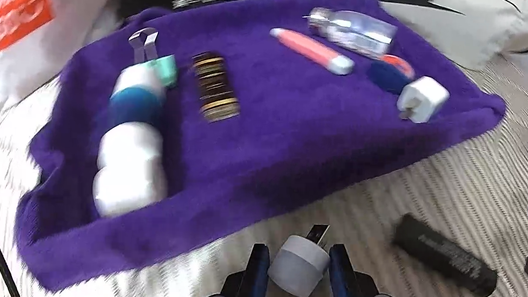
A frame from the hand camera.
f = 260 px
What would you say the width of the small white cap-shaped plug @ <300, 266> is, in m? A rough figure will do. ~0.02 m
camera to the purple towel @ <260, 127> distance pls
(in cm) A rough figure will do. ~17 cm
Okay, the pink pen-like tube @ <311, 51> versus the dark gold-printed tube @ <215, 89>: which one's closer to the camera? the dark gold-printed tube
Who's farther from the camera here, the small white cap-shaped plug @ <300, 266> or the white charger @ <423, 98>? the white charger
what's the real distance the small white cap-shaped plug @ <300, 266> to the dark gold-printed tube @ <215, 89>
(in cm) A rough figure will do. ~13 cm
